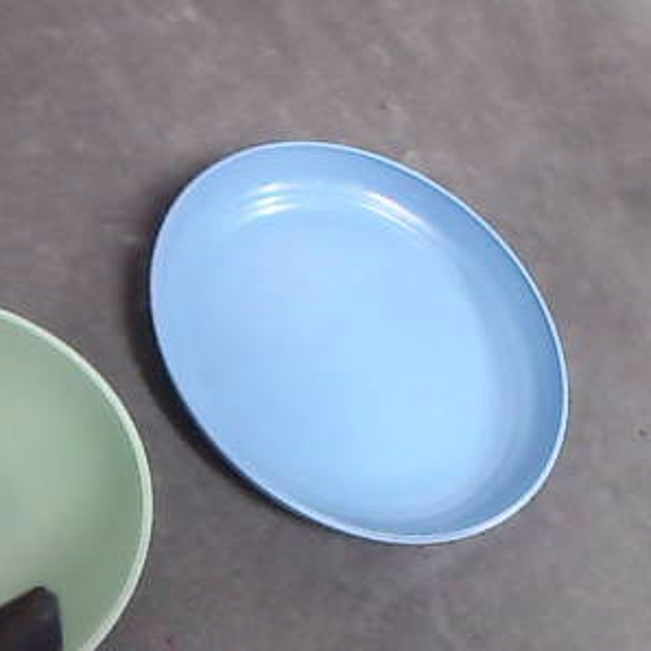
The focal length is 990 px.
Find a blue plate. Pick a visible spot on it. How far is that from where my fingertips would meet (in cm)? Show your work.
Where the fingertips would meet: pixel (439, 610), depth ≈ 12.3 cm
Blue plate: pixel (359, 339), depth ≈ 44.7 cm
Ahead = object depth − fingertip depth = 44.7 − 12.3 = 32.4 cm
Right of the fingertips ≈ -3.4 cm
Down from the fingertips ≈ -4.5 cm
Total distance = √(ahead² + right² + down²) = √(32.4² + (-3.4)² + (-4.5)²) = 32.9 cm
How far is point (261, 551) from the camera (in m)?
0.382
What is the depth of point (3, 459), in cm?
34.3
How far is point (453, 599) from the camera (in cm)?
41.6
